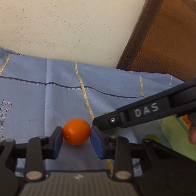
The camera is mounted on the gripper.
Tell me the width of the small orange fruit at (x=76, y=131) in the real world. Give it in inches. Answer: 1.2 inches
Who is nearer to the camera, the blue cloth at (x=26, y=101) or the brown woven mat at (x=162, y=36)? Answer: The blue cloth
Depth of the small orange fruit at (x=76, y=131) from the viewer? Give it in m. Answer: 0.147 metres
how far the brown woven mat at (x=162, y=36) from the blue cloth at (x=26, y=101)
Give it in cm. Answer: 35.3 centimetres
